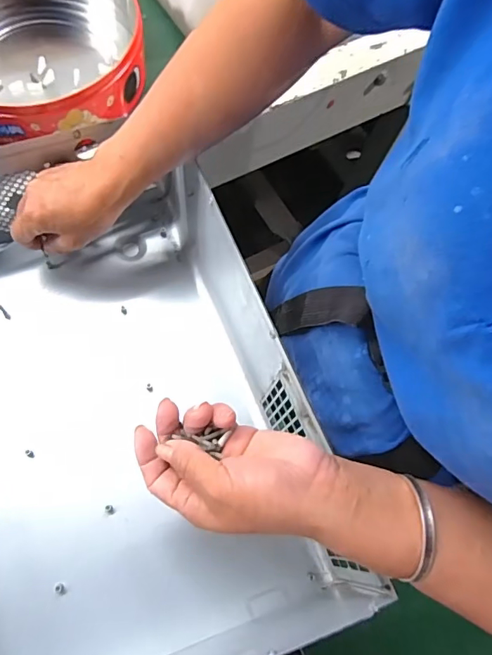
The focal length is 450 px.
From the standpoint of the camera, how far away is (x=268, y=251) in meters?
1.225

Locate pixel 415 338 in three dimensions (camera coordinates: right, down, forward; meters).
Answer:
(0.080, 0.008, 0.239)

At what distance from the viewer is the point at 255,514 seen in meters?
0.244

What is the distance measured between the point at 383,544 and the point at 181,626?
199 millimetres

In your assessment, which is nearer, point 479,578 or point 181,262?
point 479,578

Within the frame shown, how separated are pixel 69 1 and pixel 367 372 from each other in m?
0.645

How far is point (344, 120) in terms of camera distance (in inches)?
27.41

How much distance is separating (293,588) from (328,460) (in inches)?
6.82

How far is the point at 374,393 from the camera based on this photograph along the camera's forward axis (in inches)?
13.19

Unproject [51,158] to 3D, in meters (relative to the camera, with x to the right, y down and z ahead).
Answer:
(-0.175, -0.146, 0.400)

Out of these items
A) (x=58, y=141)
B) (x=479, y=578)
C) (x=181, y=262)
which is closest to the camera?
(x=479, y=578)

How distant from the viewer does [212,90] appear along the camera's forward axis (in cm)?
33.3

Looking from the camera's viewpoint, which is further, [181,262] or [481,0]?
[181,262]

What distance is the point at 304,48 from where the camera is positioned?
328 mm

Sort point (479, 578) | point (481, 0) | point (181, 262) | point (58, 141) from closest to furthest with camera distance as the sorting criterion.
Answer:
point (481, 0) < point (479, 578) < point (58, 141) < point (181, 262)

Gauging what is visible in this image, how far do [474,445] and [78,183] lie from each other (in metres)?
0.336

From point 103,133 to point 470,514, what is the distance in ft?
1.302

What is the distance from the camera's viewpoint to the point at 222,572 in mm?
373

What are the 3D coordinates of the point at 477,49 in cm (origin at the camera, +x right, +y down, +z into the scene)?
(8.1, -9.9, 19.6)

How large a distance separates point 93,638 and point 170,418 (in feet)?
0.670

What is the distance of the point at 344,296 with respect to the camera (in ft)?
1.128

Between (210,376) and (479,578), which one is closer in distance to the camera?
(479,578)

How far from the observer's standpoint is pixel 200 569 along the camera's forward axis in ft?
1.224
